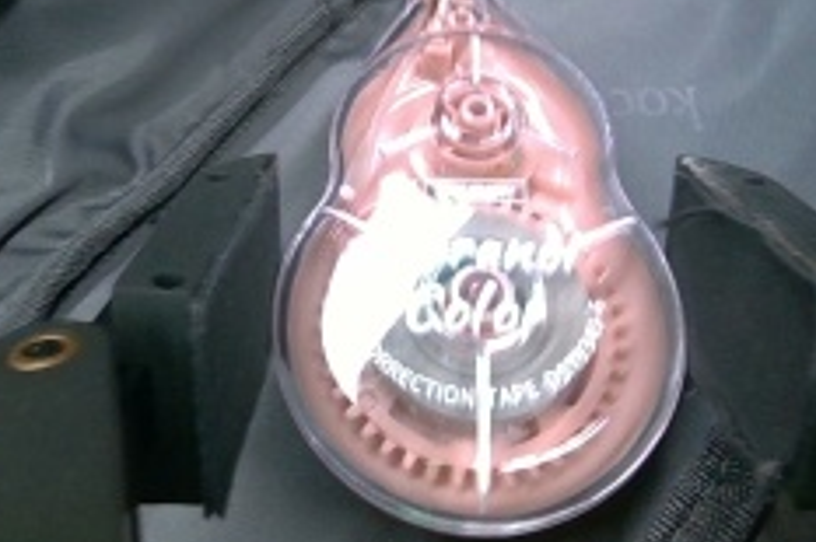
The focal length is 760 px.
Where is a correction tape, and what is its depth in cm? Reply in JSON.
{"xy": [478, 319], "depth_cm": 7.8}
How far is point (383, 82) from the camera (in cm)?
9.8
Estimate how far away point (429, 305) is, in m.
0.079
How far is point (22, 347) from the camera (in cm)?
6.8
